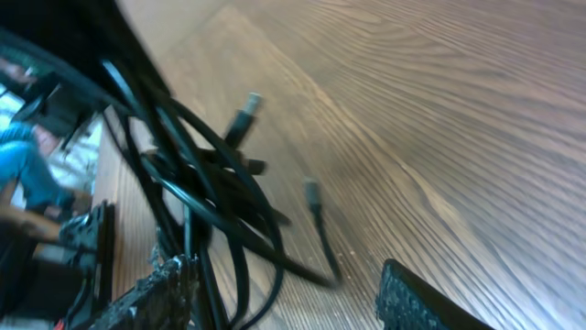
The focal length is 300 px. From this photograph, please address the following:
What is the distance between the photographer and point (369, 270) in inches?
9.18

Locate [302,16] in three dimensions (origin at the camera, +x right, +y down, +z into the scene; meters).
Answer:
(0.020, -0.251, 0.506)

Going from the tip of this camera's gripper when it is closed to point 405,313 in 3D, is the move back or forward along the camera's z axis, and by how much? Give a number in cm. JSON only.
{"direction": "back", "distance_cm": 1.9}

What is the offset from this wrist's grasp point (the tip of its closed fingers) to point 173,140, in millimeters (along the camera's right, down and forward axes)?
(-41, -43, 10)

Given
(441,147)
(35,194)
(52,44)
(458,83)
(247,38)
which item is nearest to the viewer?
(52,44)

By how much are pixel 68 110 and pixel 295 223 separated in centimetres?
341.1

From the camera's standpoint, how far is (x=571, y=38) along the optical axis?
252mm

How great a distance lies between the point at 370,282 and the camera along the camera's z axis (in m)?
0.228

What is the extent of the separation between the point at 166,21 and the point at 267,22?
20.56 inches

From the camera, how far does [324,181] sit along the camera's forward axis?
30.0 centimetres

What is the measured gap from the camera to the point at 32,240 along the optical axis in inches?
12.18

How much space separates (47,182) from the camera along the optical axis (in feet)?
4.589

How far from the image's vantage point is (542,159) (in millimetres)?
214

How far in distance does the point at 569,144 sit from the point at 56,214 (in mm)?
1938

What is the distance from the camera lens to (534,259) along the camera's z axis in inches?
7.37

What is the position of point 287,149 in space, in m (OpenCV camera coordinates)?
(-0.004, -0.016, 0.352)

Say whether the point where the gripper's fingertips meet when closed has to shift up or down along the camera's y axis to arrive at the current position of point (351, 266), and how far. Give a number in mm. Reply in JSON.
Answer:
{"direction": "down", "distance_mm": 49}

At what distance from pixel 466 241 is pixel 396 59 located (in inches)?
8.62

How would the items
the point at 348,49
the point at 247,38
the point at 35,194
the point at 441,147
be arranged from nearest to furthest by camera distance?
the point at 441,147 < the point at 348,49 < the point at 247,38 < the point at 35,194

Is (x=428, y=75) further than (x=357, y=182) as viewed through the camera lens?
Yes

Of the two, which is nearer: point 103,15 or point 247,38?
point 103,15

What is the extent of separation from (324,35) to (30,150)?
4.906 ft

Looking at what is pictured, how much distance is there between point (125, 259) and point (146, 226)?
0.158 ft

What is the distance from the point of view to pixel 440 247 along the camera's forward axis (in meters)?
0.217

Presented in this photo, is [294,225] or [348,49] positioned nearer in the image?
[294,225]

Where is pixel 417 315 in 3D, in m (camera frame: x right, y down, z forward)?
(0.030, 0.036, 0.070)

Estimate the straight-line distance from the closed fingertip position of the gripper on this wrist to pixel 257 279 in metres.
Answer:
0.202
